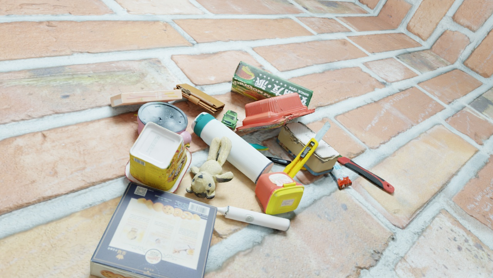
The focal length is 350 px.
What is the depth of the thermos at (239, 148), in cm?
86.8
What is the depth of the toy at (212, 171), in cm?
78.2
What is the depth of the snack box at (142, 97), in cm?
89.0
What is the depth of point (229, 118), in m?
0.947
